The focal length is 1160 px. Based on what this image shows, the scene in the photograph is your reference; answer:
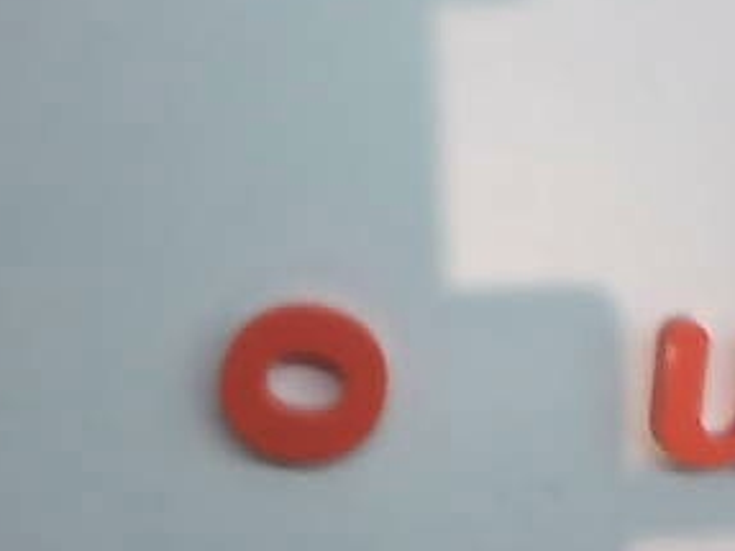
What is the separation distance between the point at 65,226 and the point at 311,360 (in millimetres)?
40

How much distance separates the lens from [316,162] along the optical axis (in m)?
0.177

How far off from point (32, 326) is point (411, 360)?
0.182ft

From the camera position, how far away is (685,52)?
0.178m

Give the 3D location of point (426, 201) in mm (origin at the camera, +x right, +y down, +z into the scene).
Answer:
(9, -11, 178)

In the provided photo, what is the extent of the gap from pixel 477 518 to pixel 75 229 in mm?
75

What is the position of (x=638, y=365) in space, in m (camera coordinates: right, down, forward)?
(0.043, 0.014, 0.182)

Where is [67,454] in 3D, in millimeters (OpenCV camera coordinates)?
(-44, 27, 179)

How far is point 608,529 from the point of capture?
184mm

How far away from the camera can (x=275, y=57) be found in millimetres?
176

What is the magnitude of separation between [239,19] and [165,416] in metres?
0.060

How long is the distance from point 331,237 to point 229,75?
0.027m

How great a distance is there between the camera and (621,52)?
0.583 feet

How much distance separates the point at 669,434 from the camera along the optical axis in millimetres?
179

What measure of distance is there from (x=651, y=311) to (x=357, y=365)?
0.048 meters

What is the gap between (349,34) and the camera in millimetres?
176

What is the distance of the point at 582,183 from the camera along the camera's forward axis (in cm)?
17.9

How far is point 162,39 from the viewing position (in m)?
0.175
